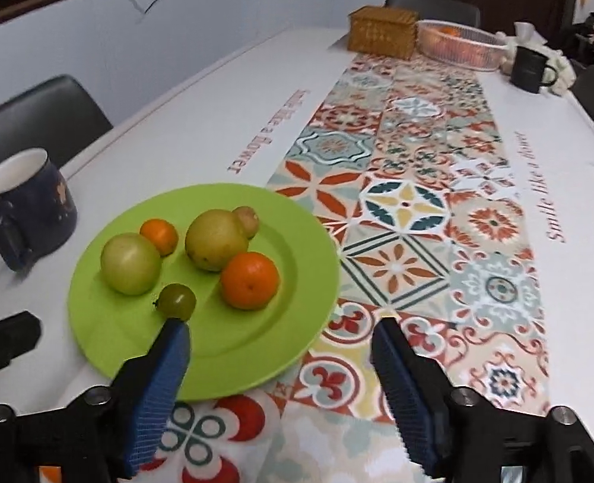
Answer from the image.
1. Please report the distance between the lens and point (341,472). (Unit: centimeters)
18.7 cm.
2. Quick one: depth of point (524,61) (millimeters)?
652 mm.
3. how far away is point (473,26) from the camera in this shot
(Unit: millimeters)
1023 mm.
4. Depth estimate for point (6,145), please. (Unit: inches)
15.2 in.
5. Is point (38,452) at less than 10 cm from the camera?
Yes.
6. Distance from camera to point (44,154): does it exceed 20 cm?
Yes.
